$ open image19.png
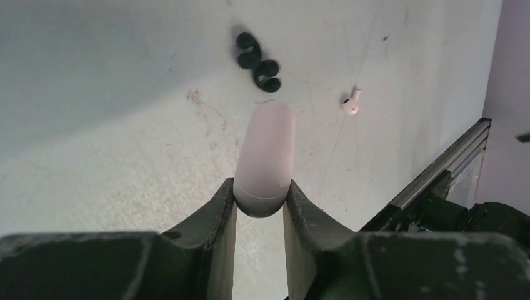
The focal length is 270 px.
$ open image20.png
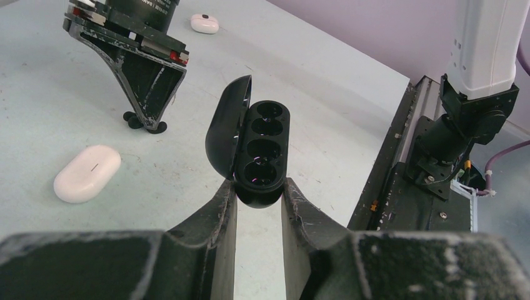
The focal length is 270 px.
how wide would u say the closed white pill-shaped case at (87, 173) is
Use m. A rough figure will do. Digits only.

0.04

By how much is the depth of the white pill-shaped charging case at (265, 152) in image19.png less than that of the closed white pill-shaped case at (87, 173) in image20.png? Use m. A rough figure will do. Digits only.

0.13

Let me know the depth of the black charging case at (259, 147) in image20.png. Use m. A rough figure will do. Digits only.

0.14

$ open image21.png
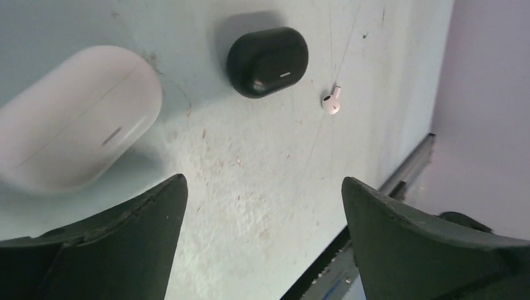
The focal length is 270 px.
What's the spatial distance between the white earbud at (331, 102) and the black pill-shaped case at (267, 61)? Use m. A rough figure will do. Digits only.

0.11

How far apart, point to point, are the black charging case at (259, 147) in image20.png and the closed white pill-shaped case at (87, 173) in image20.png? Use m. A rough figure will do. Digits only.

0.20

